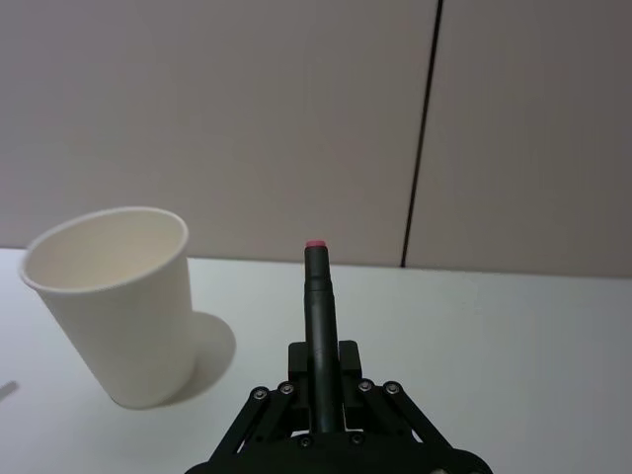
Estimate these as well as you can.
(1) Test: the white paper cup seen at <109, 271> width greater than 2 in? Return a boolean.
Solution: true
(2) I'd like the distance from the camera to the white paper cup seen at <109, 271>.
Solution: approximately 26.7 cm
